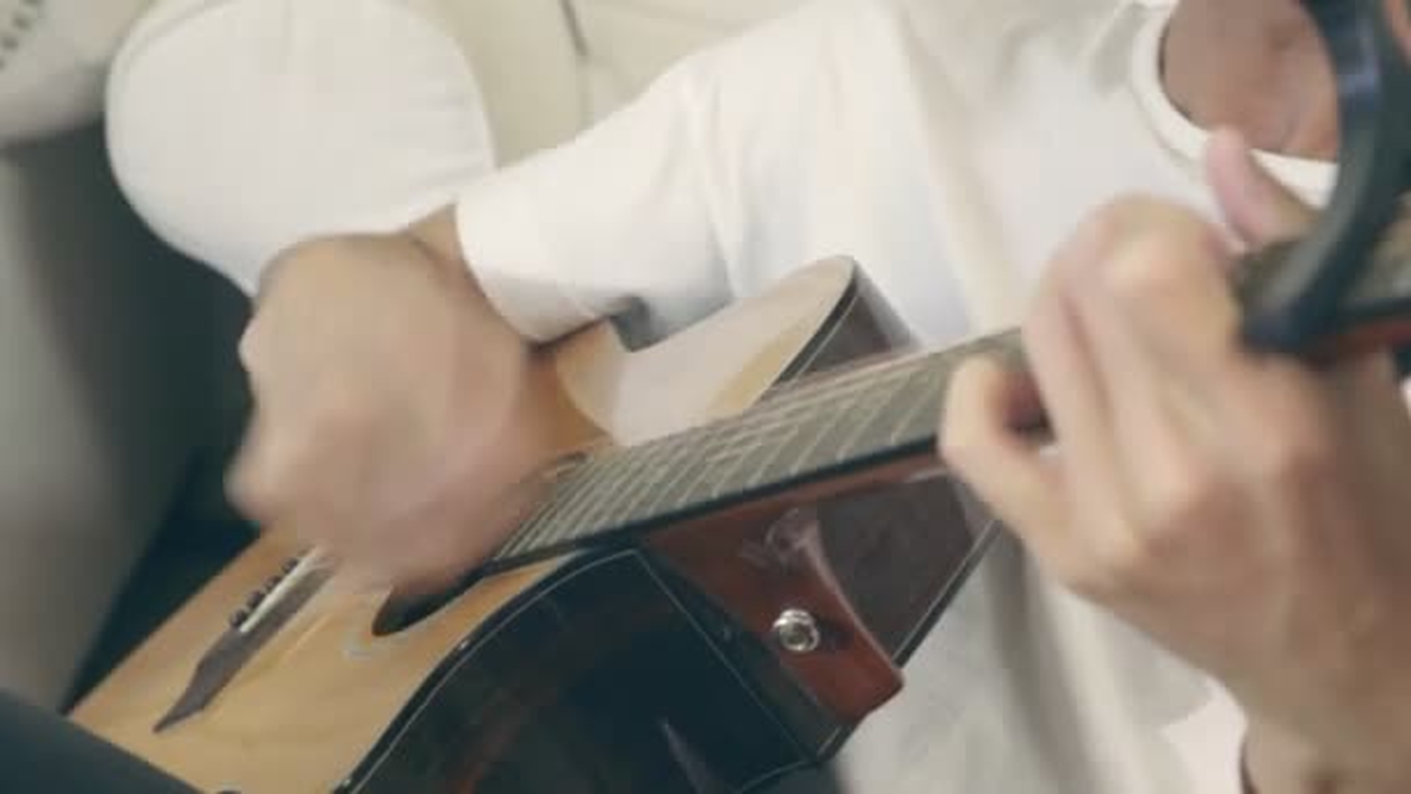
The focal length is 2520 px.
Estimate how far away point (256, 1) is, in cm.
162.4
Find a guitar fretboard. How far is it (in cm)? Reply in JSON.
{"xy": [750, 453], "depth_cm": 105.2}
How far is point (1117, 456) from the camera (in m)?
0.852
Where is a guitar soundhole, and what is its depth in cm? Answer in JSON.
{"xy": [416, 607], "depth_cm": 129.1}
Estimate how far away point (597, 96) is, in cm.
172.5
